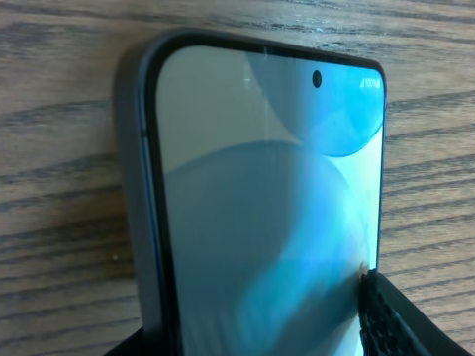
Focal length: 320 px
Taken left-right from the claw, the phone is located 0.5 cm left.
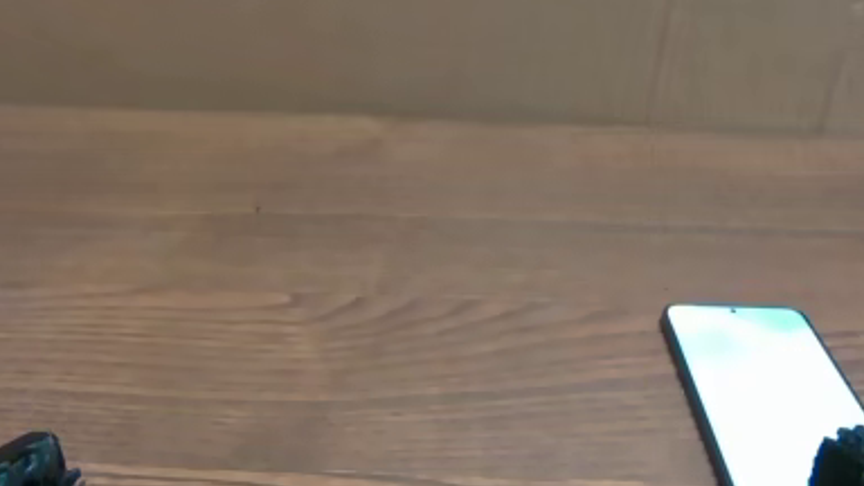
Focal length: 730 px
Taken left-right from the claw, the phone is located 15.7 cm right.
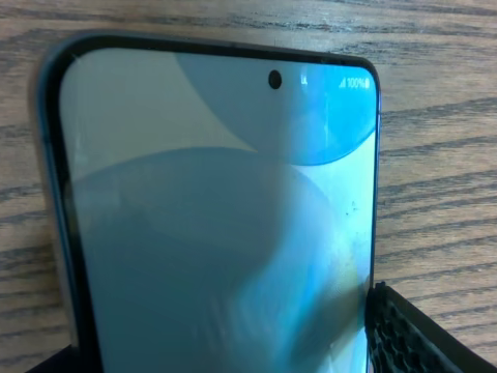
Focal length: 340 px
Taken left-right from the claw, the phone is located 1.0 cm left.
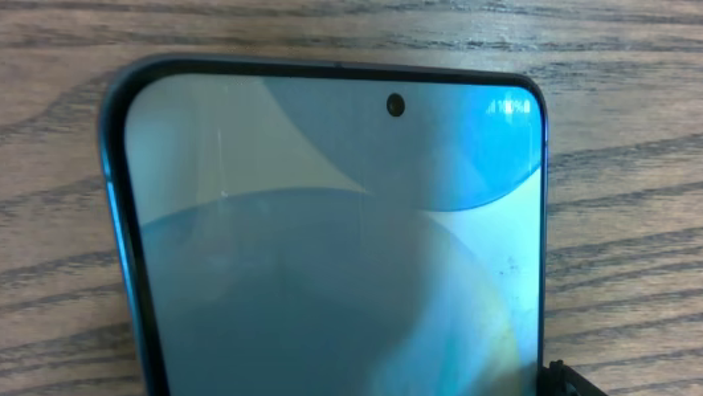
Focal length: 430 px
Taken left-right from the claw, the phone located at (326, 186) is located 0.9 cm left.
